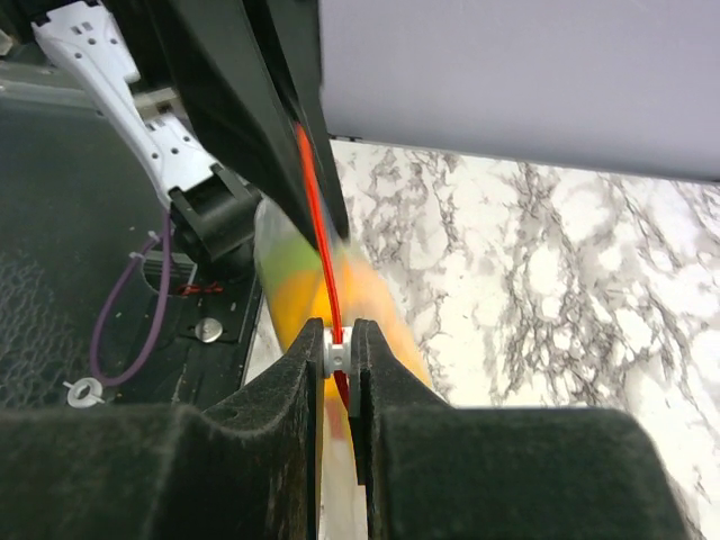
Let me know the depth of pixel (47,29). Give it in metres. 0.383
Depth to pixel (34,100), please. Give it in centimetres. 67.4
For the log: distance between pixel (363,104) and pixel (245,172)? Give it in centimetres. 54.0
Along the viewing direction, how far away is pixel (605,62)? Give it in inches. 22.2
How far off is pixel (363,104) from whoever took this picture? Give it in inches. 26.0
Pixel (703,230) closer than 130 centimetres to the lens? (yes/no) yes
